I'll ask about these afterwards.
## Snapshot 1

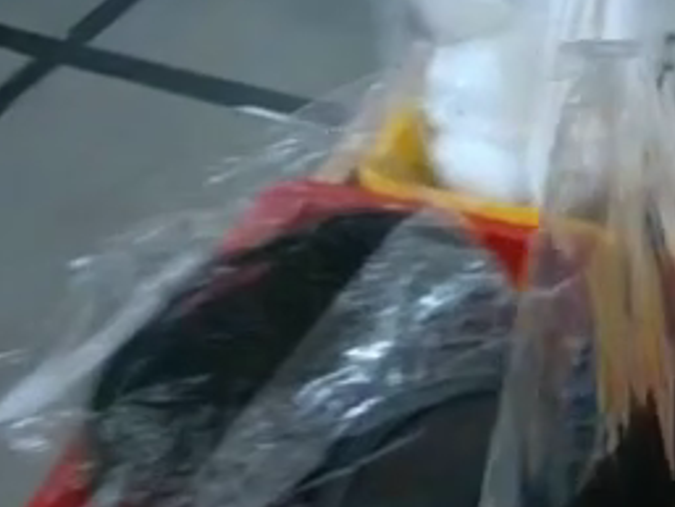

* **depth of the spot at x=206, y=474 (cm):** 16
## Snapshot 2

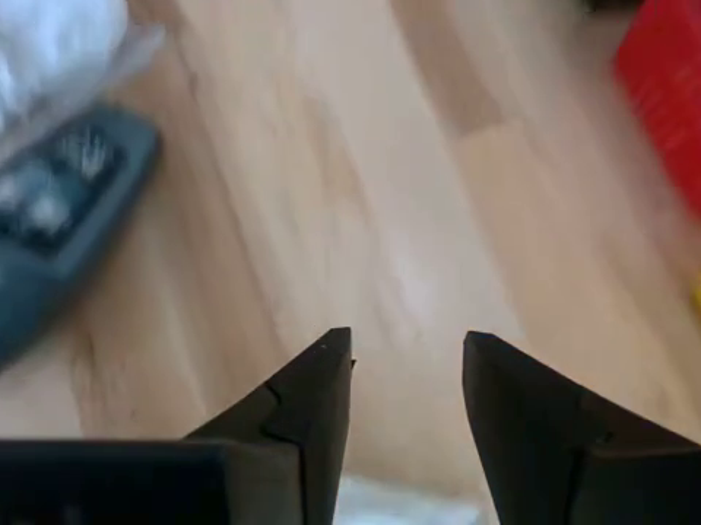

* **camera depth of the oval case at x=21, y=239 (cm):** 15
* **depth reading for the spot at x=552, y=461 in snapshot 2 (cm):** 6
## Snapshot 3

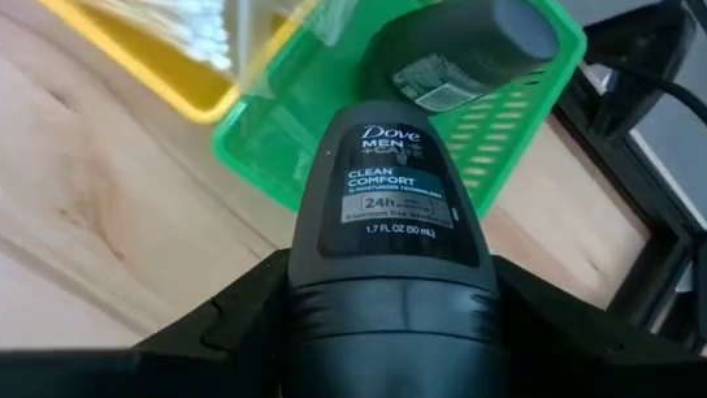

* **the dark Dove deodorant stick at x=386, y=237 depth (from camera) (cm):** 8
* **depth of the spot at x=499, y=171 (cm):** 20
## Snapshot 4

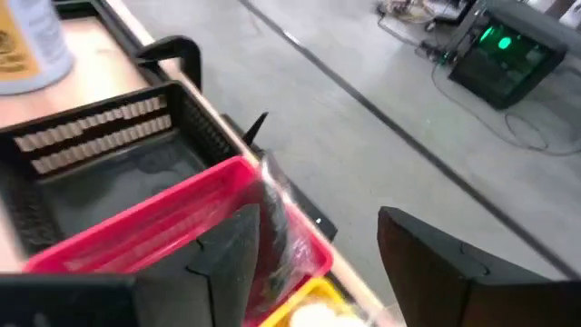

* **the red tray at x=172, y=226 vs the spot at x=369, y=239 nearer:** red tray at x=172, y=226
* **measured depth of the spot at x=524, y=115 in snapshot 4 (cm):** 225
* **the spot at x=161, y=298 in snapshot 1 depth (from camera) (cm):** 17
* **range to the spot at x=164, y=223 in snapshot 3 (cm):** 20
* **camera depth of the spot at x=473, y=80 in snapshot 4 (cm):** 228
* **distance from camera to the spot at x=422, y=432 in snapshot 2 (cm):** 19
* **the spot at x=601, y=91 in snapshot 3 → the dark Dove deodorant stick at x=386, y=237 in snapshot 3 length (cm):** 24
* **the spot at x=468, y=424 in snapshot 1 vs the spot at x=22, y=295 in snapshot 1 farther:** spot at x=22, y=295 in snapshot 1
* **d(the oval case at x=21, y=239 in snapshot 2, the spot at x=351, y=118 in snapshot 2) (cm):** 13
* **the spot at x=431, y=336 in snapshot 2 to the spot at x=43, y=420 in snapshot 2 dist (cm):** 15
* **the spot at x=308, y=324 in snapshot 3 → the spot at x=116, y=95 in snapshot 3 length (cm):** 16
